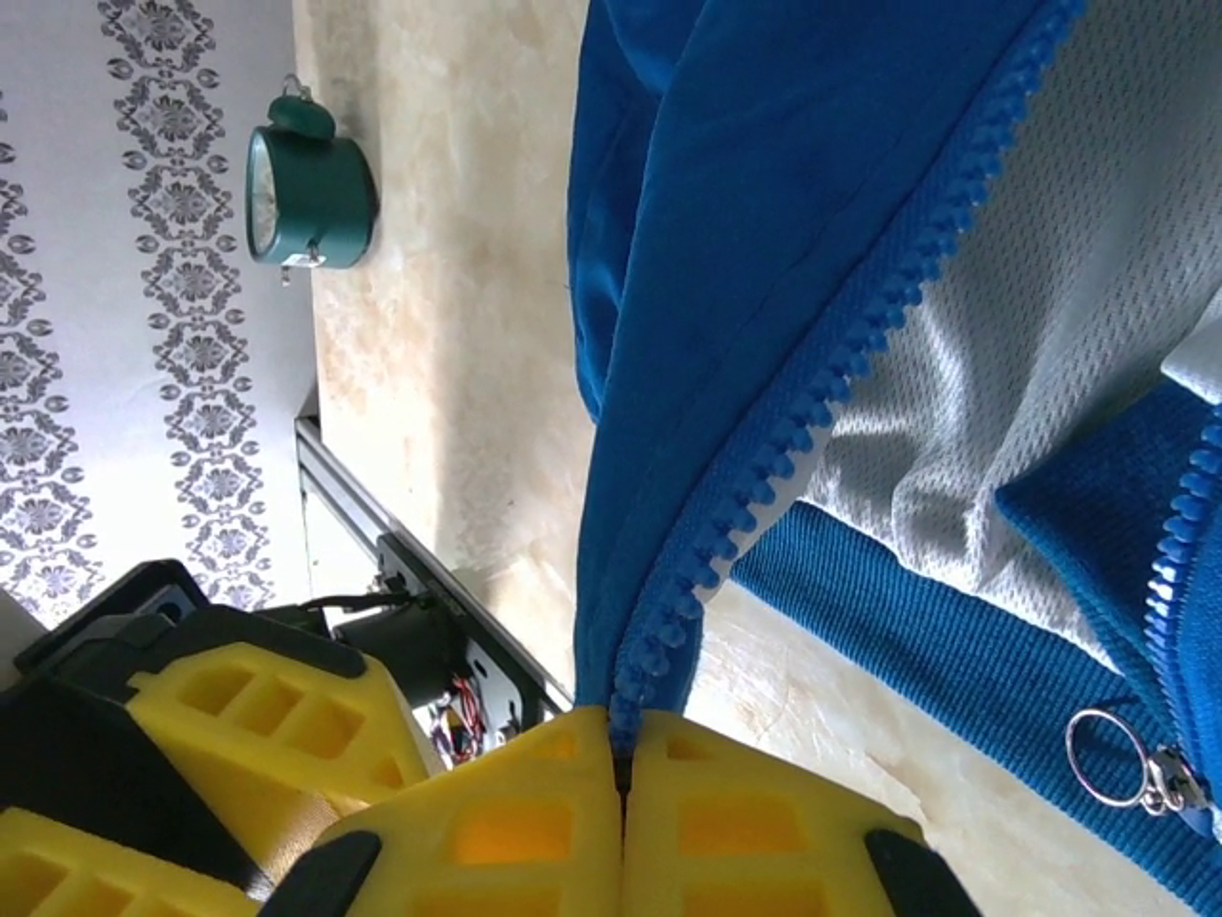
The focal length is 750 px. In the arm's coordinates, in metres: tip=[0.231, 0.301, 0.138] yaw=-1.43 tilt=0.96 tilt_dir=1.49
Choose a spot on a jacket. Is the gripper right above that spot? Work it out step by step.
Jacket: pixel (764, 191)
Going straight down, the gripper lands at: (1038, 553)
Error right in the picture ≈ -0.012 m
Error up in the picture ≈ 0.067 m
Picture right, in the arm's axes = (cos(yaw), sin(yaw)) = (cos(-1.43), sin(-1.43)) = (0.140, -0.990)
Picture up, in the arm's axes = (-sin(yaw), cos(yaw)) = (0.990, 0.140)
Move = error right * picture right + error up * picture up = -0.012 * (0.140, -0.990) + 0.067 * (0.990, 0.140) = (0.065, 0.021) m
Goal = tip + move = (0.231, 0.301) + (0.065, 0.021) = (0.296, 0.322) m
Length of the move = sqrt(0.065^2 + 0.021^2) = 0.068 m
Lined up (within 0.02 m)? 0.068 >= 0.02, so no
